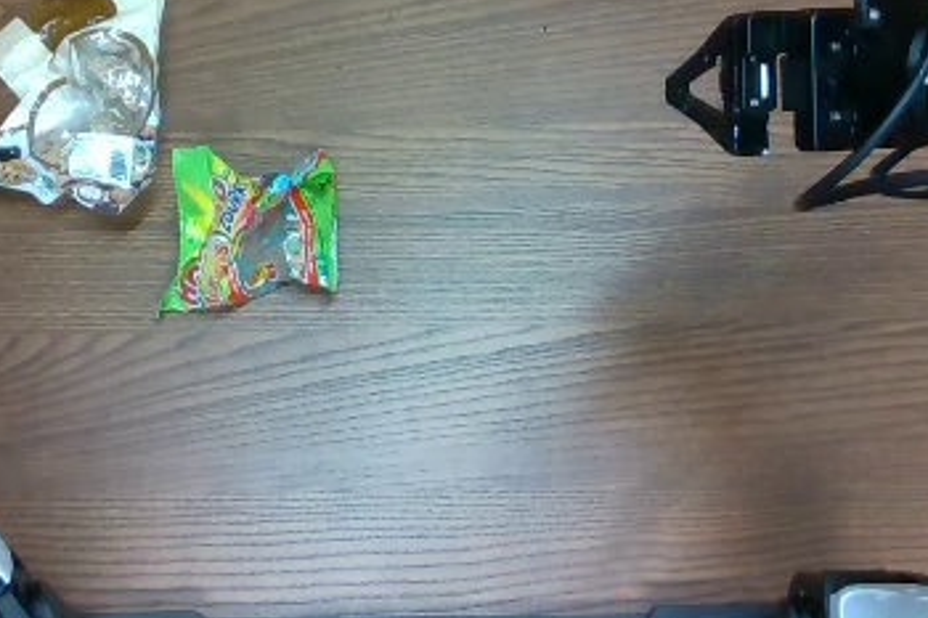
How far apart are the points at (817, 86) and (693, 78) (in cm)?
7.2
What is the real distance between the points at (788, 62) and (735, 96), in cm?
2.9
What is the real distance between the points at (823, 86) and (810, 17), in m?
0.032
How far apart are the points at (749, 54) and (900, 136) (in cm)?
7.8
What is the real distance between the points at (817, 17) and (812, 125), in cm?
5.0
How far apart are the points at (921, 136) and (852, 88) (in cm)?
3.6
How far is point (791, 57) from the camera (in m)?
0.562
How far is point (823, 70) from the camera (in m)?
0.557
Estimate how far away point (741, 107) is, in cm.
56.6
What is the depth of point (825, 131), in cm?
55.8
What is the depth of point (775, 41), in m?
0.572
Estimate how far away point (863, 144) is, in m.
0.567
